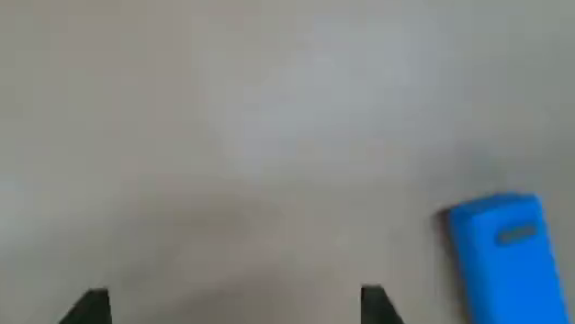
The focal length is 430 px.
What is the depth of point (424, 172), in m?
0.306
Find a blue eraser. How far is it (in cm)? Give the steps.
Pixel: (498, 231)
Endpoints: (467, 296), (557, 274)
Apparent span = √((557 - 467)² + (296 - 274)²) = 93 px
Physical span ≈ 5.7 cm
Depth = focal length × physical span / apparent span = 430 × 5.7 / 93 = 26.4 cm
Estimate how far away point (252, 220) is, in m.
0.304
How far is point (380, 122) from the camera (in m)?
0.307
